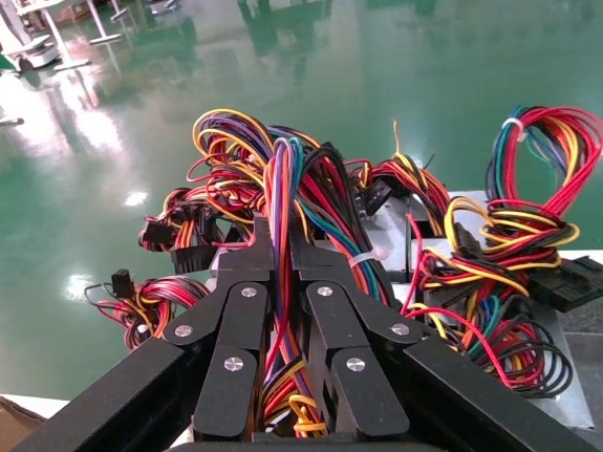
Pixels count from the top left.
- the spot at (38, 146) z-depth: 3.254 metres
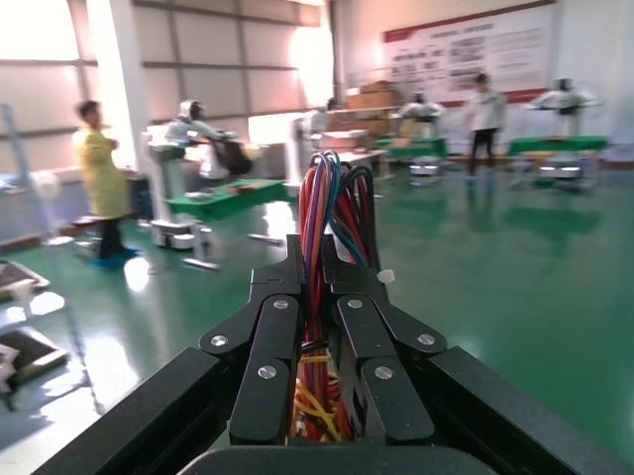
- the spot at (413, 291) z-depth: 3.442 metres
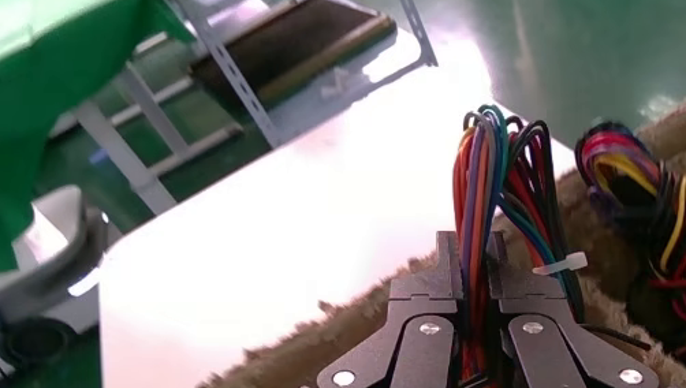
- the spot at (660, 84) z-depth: 1.771 metres
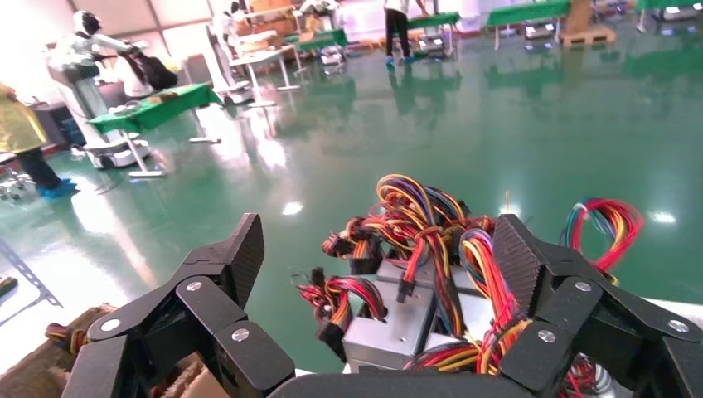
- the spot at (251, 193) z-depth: 3.008 metres
